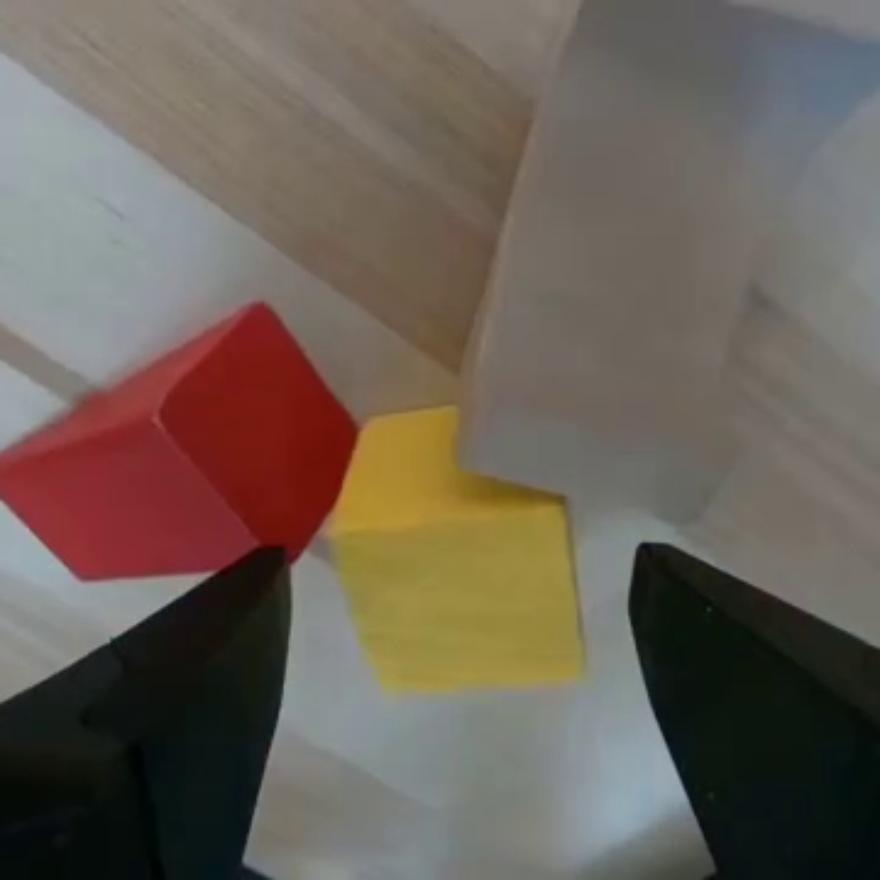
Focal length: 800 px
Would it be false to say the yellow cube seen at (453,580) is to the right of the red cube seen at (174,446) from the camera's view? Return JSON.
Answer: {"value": "no"}
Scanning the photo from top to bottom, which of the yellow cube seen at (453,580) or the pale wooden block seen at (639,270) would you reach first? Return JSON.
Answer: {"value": "the pale wooden block"}
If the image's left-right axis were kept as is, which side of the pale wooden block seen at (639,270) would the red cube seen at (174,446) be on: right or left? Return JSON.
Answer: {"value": "left"}
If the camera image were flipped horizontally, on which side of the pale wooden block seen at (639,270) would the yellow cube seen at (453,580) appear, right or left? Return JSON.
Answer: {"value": "right"}
